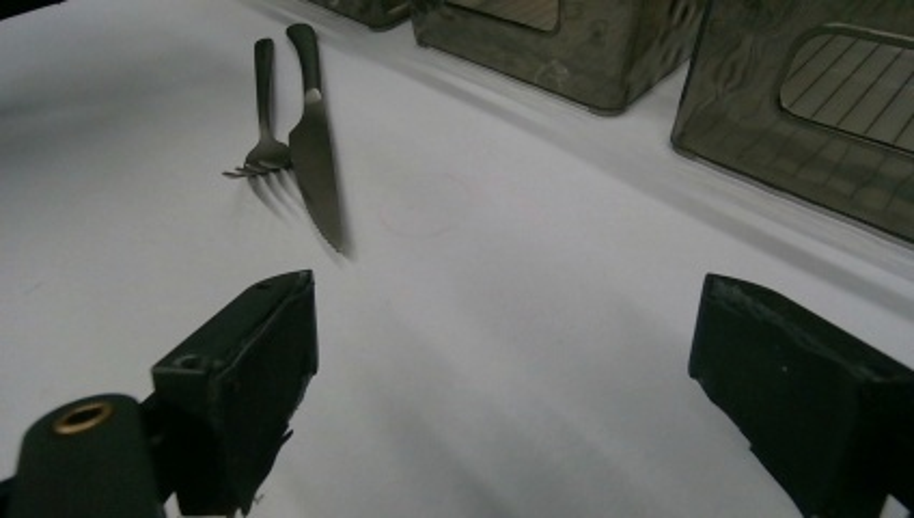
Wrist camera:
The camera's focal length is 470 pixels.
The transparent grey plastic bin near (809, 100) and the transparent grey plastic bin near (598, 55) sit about 101 millimeters from each other.
